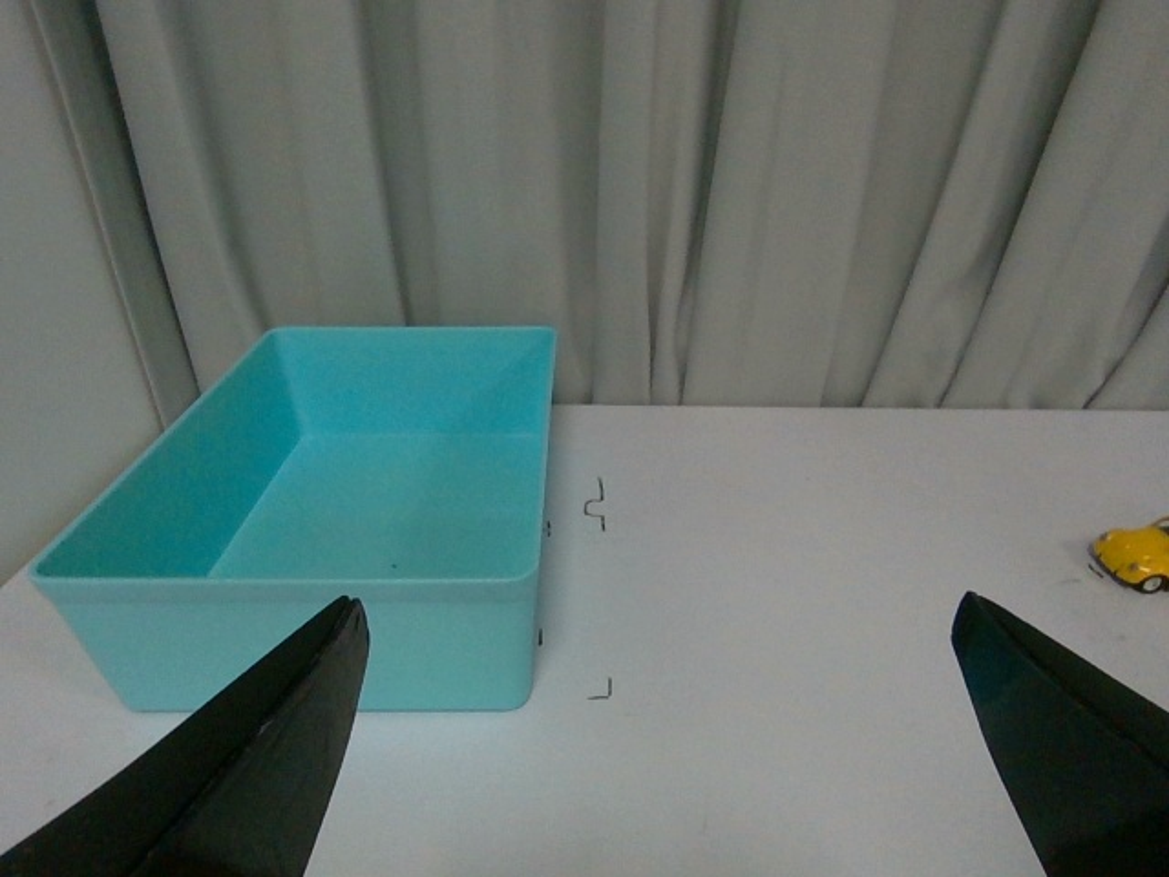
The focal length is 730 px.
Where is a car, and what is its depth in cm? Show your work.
Location: (1137, 554)
Endpoints: (1128, 528), (1128, 587)
Size in the image = 587 - 528 = 59 px
Actual size ≈ 3.9 cm
Distance from the camera = focal length × actual size / size in the image = 730 × 3.9 / 59 = 48.3 cm
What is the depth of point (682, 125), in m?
0.532
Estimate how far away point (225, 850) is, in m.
0.068
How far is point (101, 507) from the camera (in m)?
0.386
